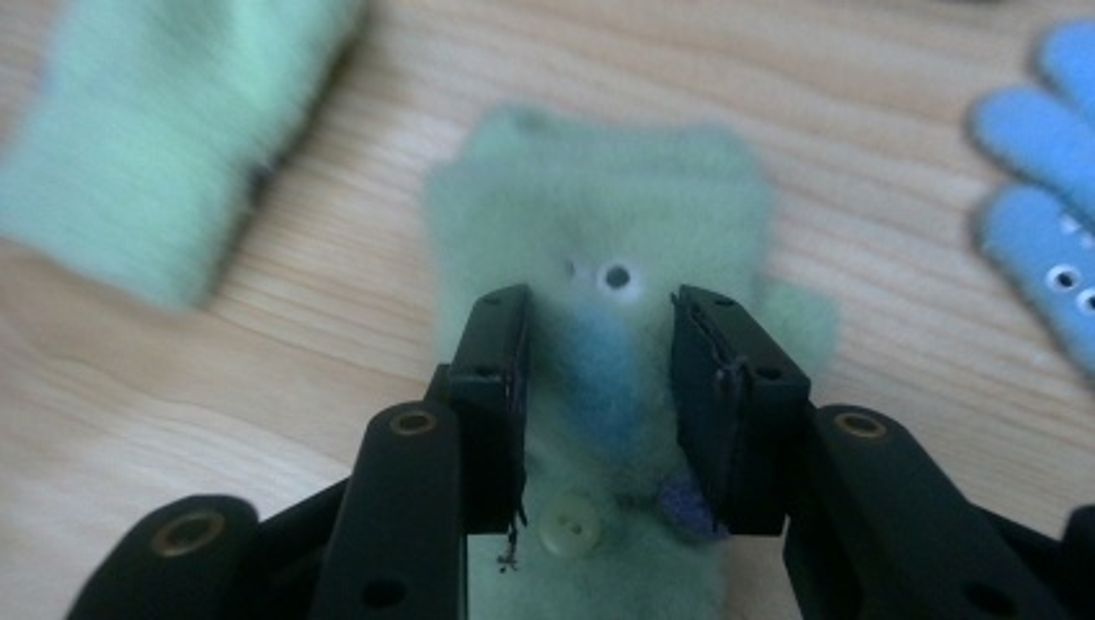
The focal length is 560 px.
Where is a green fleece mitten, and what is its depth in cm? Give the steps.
Location: (184, 81)
Opposite edges: (53, 53), (275, 164)
Span in pixels = √((275 - 53)² + (164 - 53)²) = 248 px
Actual span ≈ 5.8 cm
Distance = focal length · actual span / span in pixels = 560 · 5.8 / 248 = 13.1 cm
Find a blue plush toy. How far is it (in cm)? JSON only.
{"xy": [1031, 122], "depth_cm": 12.6}
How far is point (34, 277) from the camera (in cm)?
13.9
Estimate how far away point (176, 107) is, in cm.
12.7
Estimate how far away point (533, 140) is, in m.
0.105
